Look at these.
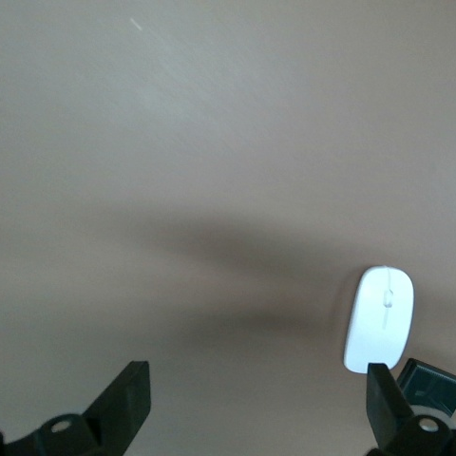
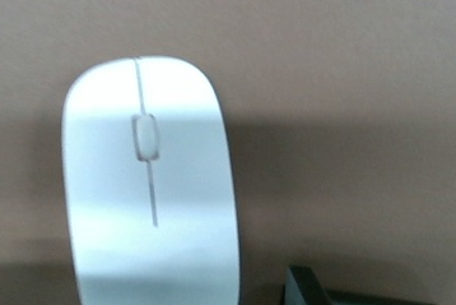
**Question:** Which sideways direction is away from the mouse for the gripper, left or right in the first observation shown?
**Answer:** left

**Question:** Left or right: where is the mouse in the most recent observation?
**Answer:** left

